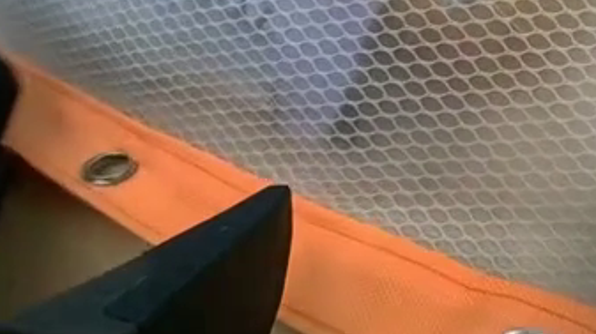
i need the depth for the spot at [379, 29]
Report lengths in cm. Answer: 12.5
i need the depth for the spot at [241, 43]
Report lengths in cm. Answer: 14.0
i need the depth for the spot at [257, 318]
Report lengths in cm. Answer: 9.3
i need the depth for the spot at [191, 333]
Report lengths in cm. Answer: 7.3
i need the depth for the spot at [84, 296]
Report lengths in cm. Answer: 7.2
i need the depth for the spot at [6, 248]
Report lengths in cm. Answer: 15.3
